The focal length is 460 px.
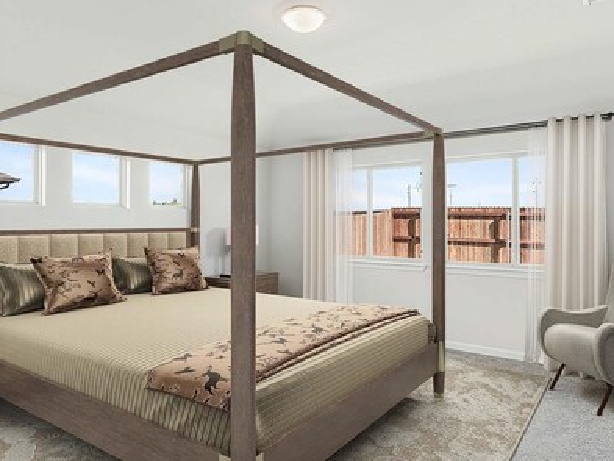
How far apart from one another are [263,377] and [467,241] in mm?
3209

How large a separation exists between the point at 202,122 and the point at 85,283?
7.28 feet

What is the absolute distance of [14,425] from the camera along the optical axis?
2.90m

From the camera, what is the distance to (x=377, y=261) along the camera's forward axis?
5134mm

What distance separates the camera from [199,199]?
194 inches

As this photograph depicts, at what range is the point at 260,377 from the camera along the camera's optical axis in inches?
76.3

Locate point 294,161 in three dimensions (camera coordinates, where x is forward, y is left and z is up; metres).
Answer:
(5.64, 0.15, 0.84)

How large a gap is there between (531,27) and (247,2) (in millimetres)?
1810

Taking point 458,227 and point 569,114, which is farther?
point 458,227

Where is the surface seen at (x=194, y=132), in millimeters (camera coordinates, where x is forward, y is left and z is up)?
(5047, 1221, 1073)

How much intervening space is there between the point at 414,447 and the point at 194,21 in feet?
9.18

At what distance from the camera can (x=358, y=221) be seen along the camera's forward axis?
5.33 m

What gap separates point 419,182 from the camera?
4902 millimetres

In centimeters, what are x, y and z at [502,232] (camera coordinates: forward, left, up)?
(444, -188, -1)

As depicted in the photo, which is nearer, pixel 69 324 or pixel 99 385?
pixel 99 385

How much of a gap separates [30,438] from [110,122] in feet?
8.85

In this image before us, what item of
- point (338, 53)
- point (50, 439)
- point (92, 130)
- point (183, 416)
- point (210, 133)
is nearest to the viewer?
point (183, 416)

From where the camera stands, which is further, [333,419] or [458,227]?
[458,227]

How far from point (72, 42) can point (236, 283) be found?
240 cm

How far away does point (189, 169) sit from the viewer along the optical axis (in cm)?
500

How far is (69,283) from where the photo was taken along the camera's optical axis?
3.32 m

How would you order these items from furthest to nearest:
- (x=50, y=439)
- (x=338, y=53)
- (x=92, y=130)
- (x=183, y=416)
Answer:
(x=92, y=130), (x=338, y=53), (x=50, y=439), (x=183, y=416)

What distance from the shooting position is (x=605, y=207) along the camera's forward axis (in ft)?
12.4
